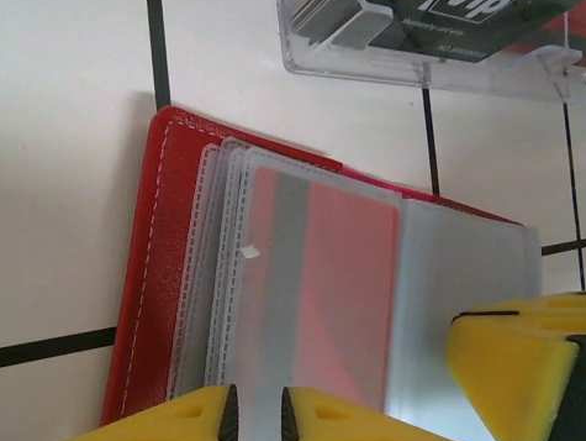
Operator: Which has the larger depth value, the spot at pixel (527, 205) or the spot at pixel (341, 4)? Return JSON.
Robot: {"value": "spot at pixel (527, 205)"}
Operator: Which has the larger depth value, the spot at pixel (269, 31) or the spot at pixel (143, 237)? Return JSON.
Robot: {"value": "spot at pixel (269, 31)"}
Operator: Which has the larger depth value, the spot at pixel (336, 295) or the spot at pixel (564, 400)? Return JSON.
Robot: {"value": "spot at pixel (336, 295)"}
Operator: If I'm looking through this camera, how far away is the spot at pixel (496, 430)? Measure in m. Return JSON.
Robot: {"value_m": 0.122}
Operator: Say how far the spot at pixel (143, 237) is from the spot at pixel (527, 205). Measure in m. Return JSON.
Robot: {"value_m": 0.169}
